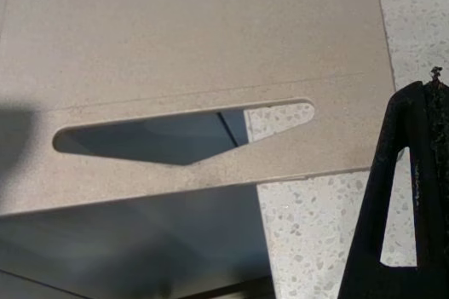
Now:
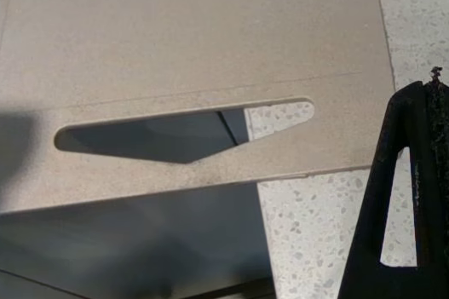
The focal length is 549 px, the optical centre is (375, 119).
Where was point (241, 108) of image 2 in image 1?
[241, 109]
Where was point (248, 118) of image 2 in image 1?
[247, 120]
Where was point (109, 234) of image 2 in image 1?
[108, 234]
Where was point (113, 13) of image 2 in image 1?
[112, 13]
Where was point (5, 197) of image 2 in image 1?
[3, 199]
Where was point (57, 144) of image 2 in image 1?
[55, 145]
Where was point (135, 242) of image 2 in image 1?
[134, 241]
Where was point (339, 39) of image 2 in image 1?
[339, 40]
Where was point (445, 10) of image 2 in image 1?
[445, 11]
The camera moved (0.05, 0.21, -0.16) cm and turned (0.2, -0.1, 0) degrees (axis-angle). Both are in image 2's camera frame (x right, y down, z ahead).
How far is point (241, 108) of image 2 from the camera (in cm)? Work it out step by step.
Match in image 1: (241, 109)
Lens distortion: small
Corrected for the turn = (241, 109) rotated by (-0.2, 0.1, 0) degrees = (242, 111)
Shift in y = 111 - 108 = 3 px, too small to triangulate
Depth by eye ≈ 33.0 cm
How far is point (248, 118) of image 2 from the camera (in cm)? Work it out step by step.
Match in image 1: (247, 120)
Lens distortion: small
Corrected for the turn = (247, 120) rotated by (-0.2, 0.1, 0) degrees = (248, 122)
Shift in y = 122 - 118 = 4 px, too small to triangulate
Depth by eye ≈ 32.7 cm
